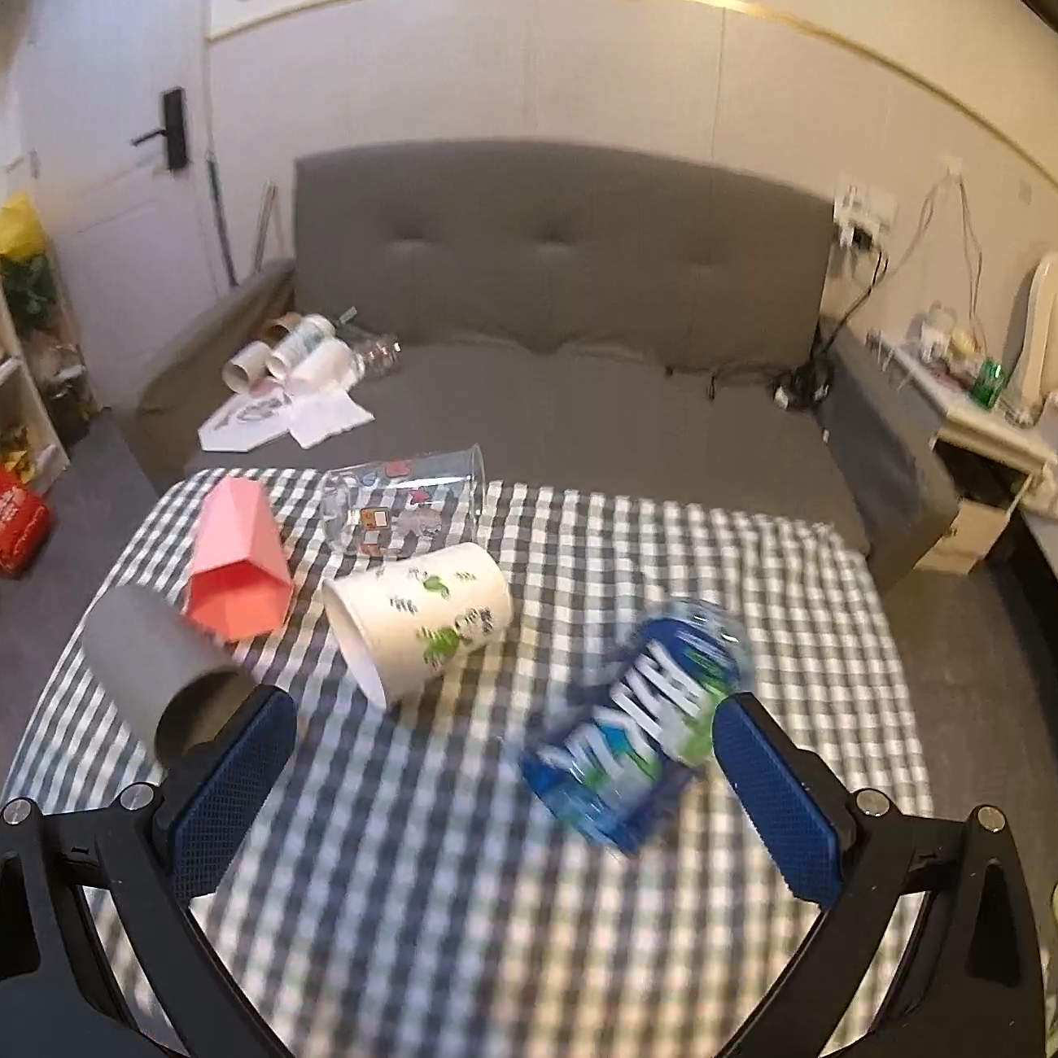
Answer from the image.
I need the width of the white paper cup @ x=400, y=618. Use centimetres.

6

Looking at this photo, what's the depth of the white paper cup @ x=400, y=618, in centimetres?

22

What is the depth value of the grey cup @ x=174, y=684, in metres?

0.18

